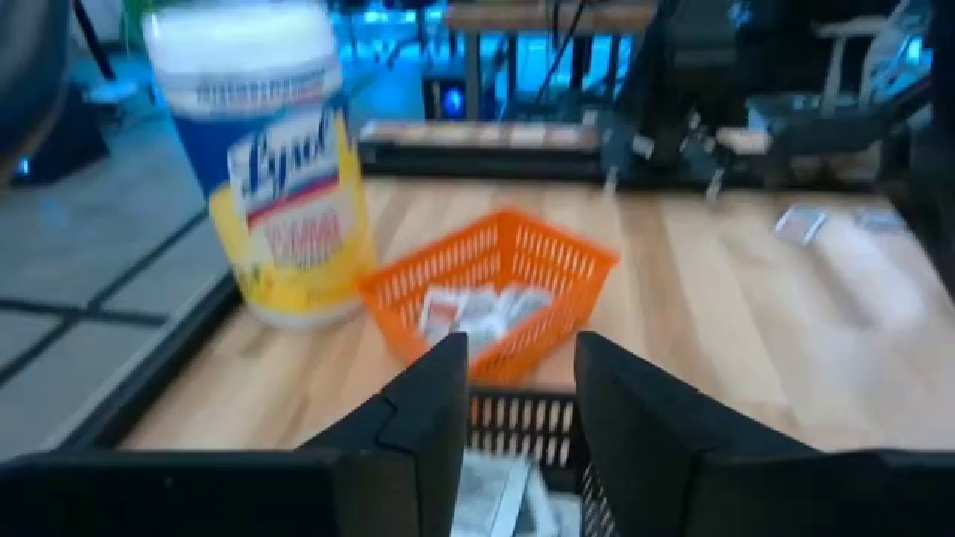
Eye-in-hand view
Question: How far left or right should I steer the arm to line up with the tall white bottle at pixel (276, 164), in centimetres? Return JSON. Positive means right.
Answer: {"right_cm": -14}

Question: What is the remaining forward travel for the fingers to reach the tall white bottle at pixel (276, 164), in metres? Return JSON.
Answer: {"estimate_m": 0.21}

